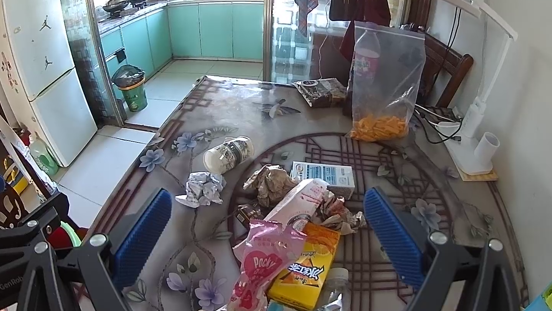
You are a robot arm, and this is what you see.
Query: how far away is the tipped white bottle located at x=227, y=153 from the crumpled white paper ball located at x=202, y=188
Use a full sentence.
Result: The actual distance between the crumpled white paper ball located at x=202, y=188 and the tipped white bottle located at x=227, y=153 is close to 8.9 centimetres.
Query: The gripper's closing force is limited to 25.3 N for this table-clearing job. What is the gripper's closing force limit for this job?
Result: The closing force limit is 25.3 N.
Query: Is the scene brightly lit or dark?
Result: Brightly lit.
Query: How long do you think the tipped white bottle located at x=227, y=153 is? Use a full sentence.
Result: The span of the tipped white bottle located at x=227, y=153 along its longest direction is 10.3 centimetres.
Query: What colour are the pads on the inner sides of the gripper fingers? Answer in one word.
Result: Blue
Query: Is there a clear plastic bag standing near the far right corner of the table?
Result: Yes, there is.
